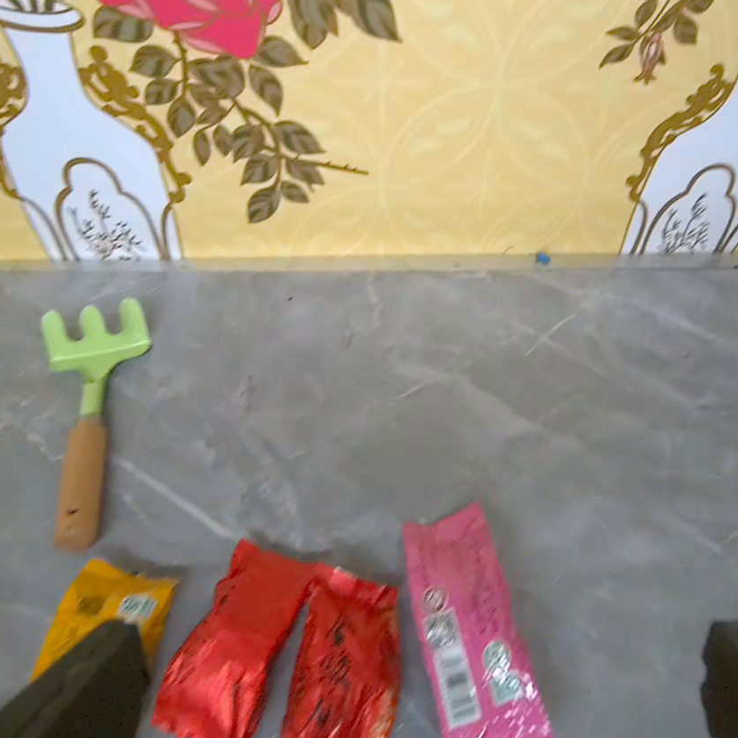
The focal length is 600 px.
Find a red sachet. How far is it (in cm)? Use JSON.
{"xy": [209, 709], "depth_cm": 31.2}
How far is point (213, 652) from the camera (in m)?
0.320
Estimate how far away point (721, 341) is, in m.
0.523
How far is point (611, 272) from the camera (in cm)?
57.9
